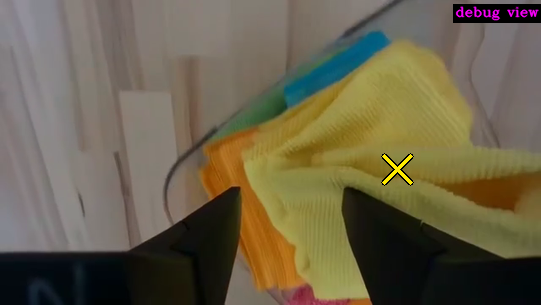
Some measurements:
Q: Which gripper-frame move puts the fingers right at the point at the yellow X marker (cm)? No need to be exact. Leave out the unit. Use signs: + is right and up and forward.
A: (4, 1, 0)
